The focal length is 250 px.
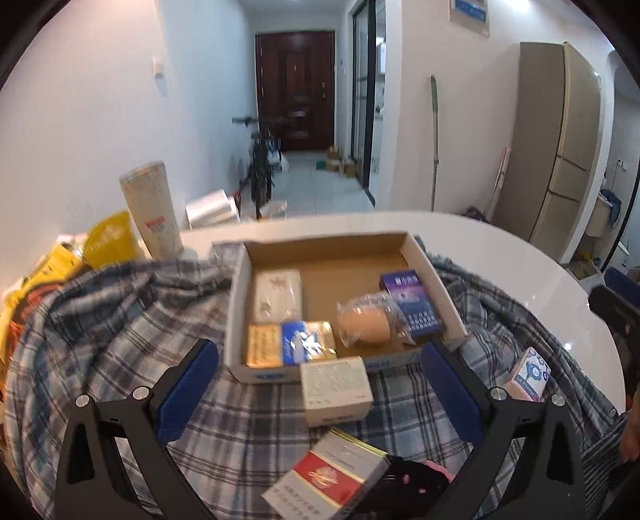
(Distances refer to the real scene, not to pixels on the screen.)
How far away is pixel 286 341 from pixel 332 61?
414.2cm

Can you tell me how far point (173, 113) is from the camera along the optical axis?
969 millimetres

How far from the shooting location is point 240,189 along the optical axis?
7.843 feet

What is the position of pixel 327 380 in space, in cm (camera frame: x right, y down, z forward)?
(0.6, 8.6, 17.9)

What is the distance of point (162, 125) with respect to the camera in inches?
34.94

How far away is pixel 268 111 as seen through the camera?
10.653ft

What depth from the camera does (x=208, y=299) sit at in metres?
0.311

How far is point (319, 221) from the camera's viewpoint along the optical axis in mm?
479

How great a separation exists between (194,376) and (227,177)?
2.304 m

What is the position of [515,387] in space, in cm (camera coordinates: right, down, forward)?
(20.2, 12.1, 17.1)

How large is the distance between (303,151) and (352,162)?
4.362ft

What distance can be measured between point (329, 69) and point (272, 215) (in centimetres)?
304.9

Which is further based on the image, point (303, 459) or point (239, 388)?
point (239, 388)

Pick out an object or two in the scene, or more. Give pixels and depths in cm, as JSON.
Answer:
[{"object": "plaid cloth", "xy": [120, 320], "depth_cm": 24.3}, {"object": "tall speckled tumbler", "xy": [152, 212], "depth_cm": 31.5}, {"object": "white pack", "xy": [278, 294], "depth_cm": 28.3}, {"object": "blue-and-gold pack", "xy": [310, 342], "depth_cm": 23.9}, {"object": "gold pack", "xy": [264, 346], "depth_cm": 23.3}, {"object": "purple box", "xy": [412, 304], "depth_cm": 27.2}]

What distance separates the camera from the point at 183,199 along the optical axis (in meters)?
1.228

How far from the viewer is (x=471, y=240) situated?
17.34 inches

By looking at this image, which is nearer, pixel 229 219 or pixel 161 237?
pixel 161 237

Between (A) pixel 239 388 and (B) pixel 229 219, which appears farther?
(B) pixel 229 219
